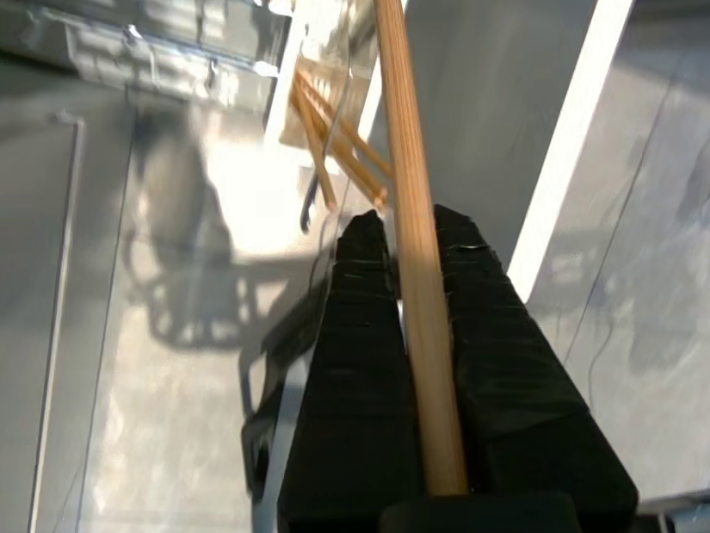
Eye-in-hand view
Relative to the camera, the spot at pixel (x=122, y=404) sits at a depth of 108.6 cm.
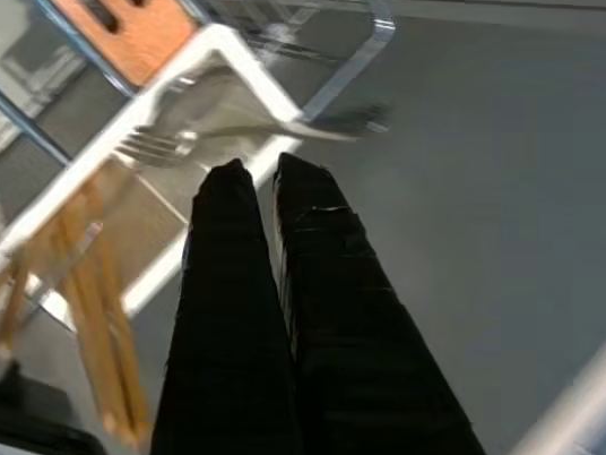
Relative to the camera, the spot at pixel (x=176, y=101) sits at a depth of 33.7 cm.
